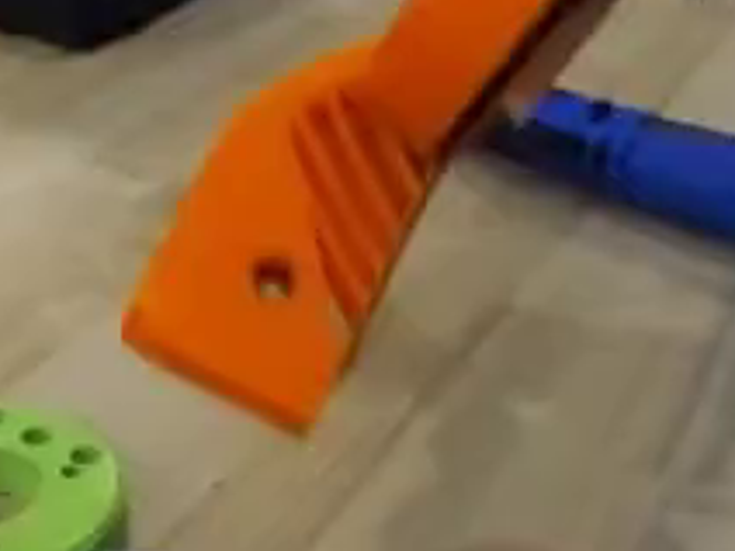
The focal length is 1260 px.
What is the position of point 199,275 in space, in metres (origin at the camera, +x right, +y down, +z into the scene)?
(-0.029, 0.000, 0.223)

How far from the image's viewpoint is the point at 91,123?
66.1 centimetres

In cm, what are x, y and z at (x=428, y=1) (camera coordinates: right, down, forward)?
(1.1, -4.8, 23.1)

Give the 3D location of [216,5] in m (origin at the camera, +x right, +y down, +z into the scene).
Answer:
(-0.093, -0.166, 0.816)

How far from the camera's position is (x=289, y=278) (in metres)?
0.23

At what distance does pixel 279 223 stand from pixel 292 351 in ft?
0.08

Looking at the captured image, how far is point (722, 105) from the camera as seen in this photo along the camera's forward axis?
0.74 meters

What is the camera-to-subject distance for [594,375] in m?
0.50

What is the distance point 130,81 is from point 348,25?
0.16 metres

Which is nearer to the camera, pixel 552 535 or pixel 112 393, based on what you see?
pixel 552 535

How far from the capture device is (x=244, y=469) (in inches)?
17.20

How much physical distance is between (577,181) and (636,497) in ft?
0.75

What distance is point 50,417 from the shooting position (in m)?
0.42

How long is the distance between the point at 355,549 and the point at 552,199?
0.27 m

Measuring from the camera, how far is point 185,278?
22.2 centimetres

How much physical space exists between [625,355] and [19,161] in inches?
12.03

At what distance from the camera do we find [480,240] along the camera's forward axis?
586 mm

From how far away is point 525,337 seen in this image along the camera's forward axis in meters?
0.52
